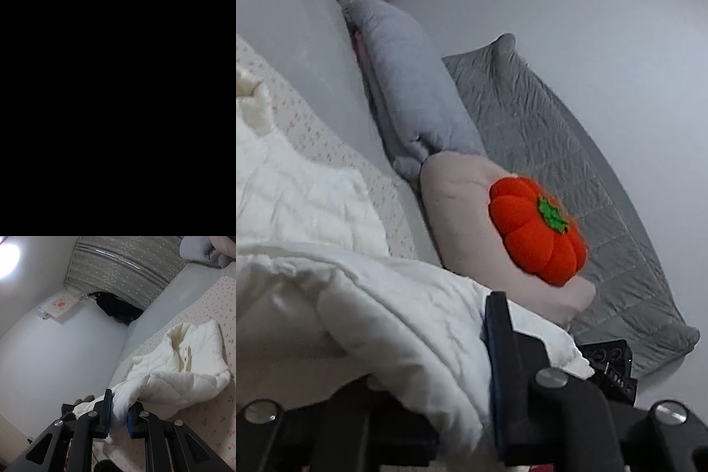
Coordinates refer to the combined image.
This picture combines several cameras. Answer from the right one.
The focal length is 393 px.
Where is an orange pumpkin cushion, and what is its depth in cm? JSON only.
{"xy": [534, 229], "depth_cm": 105.5}
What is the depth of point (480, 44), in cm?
221.0
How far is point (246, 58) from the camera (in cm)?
49.0
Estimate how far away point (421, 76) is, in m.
1.222
